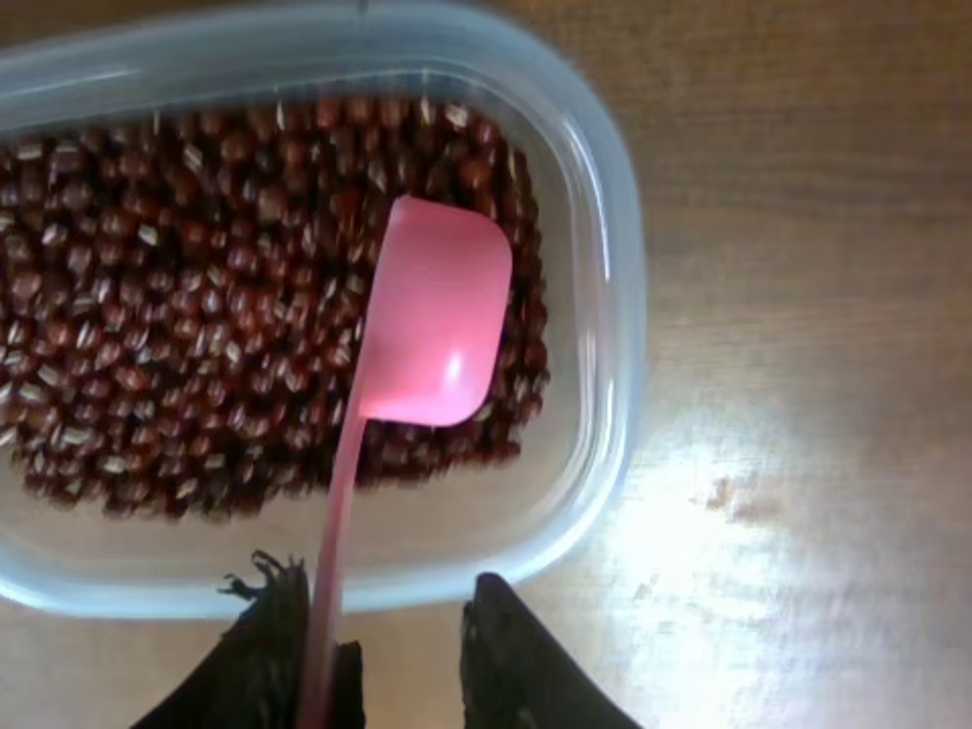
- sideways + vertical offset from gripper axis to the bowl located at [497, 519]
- 3.3cm to the right; 6.7cm down
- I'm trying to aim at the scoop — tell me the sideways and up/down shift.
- 0.8cm to the right; 2.5cm up
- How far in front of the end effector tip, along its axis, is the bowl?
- 10.6cm
